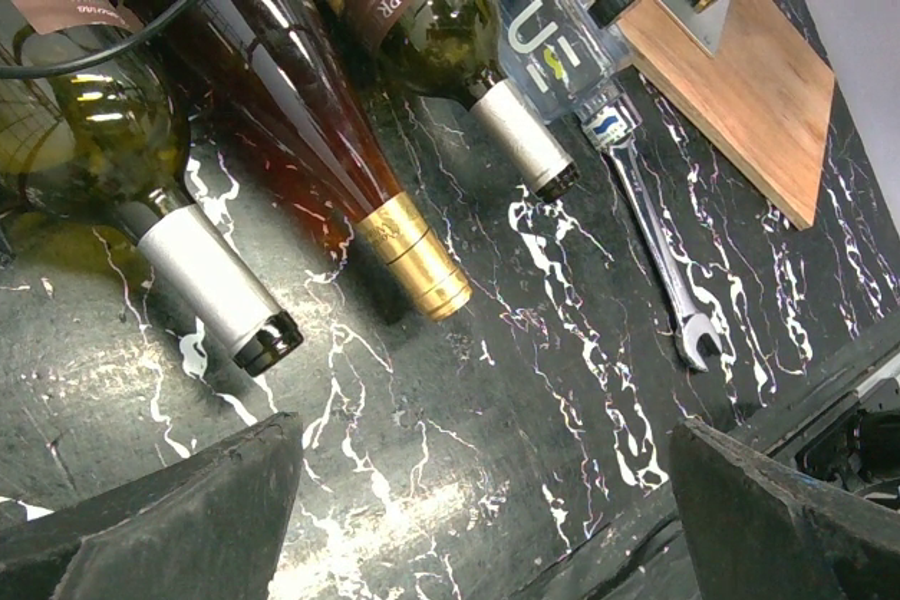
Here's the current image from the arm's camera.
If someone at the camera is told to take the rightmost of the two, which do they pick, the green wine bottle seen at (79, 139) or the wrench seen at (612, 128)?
the wrench
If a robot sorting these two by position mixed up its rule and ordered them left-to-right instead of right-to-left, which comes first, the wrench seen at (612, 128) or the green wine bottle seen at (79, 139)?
the green wine bottle
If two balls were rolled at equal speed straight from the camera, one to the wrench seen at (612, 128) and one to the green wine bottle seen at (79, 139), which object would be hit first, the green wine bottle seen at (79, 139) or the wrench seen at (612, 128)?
the green wine bottle
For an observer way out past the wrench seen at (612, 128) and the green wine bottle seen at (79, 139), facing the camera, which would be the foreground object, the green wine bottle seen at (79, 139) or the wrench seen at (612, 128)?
the wrench
